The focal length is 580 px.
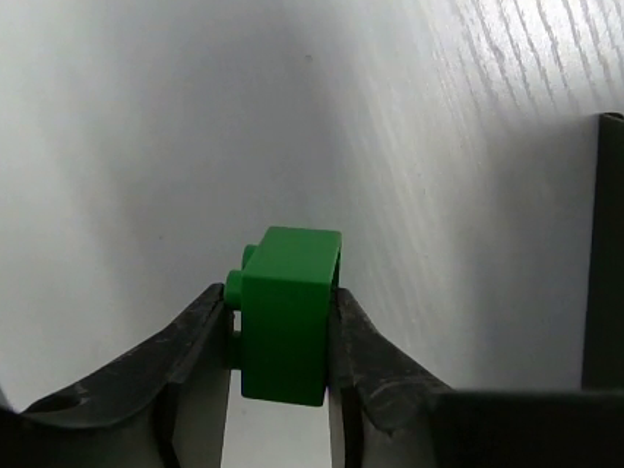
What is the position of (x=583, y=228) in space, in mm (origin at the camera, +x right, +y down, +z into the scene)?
(80, -1, 170)

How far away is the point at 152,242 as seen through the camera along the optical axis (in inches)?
7.53

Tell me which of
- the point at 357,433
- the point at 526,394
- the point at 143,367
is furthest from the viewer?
the point at 143,367

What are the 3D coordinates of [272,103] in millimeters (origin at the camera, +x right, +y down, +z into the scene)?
(-12, -39, 172)

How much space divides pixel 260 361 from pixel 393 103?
0.274 feet

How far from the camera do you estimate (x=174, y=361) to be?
93 millimetres

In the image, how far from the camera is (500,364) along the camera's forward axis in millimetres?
186

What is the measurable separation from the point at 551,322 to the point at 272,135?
0.104 meters

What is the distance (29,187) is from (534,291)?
168 mm

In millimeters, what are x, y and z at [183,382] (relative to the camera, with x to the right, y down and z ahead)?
(-20, 23, 87)

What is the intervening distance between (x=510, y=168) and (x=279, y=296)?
83 millimetres

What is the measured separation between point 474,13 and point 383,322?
9.6 cm

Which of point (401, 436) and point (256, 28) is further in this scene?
point (256, 28)

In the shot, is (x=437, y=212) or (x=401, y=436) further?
(x=437, y=212)

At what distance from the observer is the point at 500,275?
0.582 ft

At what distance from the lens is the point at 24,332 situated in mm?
210

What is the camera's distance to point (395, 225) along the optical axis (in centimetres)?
17.8

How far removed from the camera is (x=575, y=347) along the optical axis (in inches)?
7.12

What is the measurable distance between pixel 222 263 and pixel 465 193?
80mm

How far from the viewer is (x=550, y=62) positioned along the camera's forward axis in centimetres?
15.7

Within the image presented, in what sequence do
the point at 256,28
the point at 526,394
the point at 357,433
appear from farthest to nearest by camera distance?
1. the point at 256,28
2. the point at 357,433
3. the point at 526,394

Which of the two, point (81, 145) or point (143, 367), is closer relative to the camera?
point (143, 367)

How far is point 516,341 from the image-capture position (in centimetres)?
18.3
